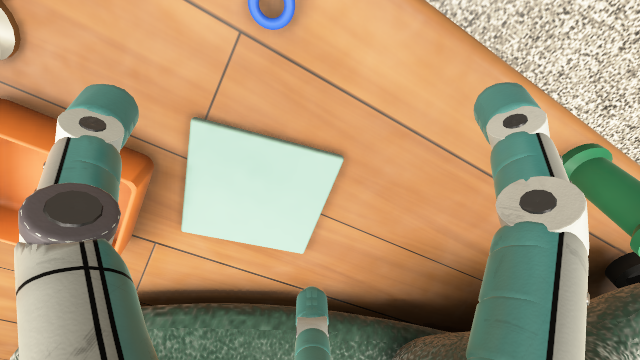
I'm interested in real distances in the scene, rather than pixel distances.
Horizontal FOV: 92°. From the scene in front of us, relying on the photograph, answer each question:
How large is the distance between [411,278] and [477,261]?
0.080m

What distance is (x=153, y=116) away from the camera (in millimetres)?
248

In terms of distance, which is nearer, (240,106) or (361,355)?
(240,106)

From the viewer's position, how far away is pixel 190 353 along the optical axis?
0.343 meters

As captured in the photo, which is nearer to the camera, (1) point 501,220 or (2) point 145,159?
(1) point 501,220

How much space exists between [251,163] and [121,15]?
0.442 feet

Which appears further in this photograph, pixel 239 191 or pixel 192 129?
pixel 239 191

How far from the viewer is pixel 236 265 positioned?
1.178 ft

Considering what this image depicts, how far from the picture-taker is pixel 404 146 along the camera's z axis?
273 mm

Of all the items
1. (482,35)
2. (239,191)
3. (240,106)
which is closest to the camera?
(240,106)

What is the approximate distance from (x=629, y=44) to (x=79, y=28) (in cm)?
142.5

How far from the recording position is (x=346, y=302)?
1.349 ft

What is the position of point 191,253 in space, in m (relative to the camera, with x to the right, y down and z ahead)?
(-0.143, 0.082, 0.344)

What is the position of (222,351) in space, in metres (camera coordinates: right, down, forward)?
(-0.109, 0.191, 0.345)

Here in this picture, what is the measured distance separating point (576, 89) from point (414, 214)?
1140 mm

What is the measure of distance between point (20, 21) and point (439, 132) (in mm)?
314

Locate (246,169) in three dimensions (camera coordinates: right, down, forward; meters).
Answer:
(-0.064, -0.009, 0.272)

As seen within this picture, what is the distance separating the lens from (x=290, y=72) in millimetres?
232

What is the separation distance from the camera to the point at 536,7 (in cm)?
91.5

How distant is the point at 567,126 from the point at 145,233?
413 mm

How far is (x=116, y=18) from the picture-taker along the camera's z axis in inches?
8.14

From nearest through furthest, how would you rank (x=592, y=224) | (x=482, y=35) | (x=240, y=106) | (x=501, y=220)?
(x=501, y=220) < (x=240, y=106) < (x=592, y=224) < (x=482, y=35)

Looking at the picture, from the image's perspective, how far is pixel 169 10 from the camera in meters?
0.205
